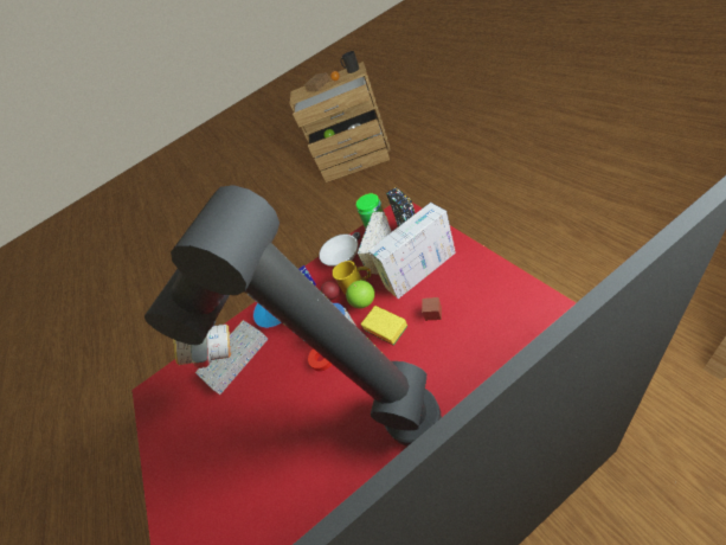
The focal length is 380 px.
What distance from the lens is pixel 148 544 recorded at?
1523 mm

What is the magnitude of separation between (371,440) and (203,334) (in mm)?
459

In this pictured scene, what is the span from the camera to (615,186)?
1923mm

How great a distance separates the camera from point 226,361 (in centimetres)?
107.5

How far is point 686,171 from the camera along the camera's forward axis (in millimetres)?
1842

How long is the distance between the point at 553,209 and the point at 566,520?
1.396 metres

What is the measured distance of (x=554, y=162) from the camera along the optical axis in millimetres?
2177

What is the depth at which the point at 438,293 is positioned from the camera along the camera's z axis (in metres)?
1.032

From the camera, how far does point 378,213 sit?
3.874 feet

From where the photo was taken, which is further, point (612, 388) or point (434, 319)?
point (434, 319)

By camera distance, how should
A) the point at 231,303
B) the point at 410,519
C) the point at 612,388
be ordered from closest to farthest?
1. the point at 410,519
2. the point at 612,388
3. the point at 231,303

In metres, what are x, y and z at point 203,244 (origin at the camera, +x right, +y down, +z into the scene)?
(-0.177, -0.031, 0.412)

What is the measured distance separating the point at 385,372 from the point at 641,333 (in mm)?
398

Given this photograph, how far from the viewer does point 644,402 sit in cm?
129.0

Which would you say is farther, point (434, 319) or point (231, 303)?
point (231, 303)

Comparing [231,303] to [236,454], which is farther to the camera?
[231,303]

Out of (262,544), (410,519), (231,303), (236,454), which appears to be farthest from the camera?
(231,303)

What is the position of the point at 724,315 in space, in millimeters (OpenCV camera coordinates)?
(1304, 156, 1382)

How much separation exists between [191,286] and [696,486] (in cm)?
148.0

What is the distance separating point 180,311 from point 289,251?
6.302 feet

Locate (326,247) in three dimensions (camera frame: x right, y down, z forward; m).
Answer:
(-0.124, -0.086, 1.262)

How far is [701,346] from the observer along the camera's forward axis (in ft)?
4.403

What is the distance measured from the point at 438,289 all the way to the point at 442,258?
9.9 cm
